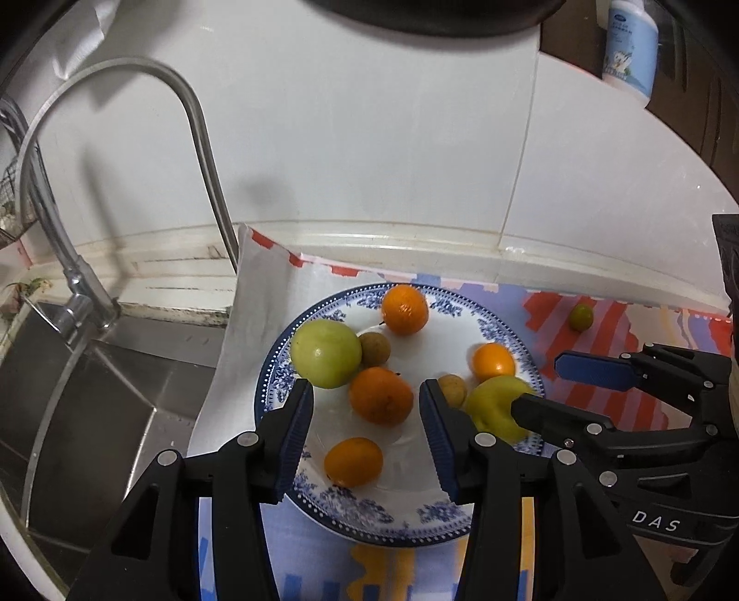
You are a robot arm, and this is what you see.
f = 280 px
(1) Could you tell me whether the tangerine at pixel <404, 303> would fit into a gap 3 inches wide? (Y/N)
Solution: Y
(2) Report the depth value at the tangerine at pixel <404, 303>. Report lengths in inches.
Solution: 8.8 inches
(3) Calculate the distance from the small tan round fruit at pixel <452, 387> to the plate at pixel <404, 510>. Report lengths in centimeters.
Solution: 8.8 centimeters
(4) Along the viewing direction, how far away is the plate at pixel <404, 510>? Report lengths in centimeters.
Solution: 14.2 centimeters
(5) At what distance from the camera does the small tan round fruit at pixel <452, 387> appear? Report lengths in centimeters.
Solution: 18.2 centimeters
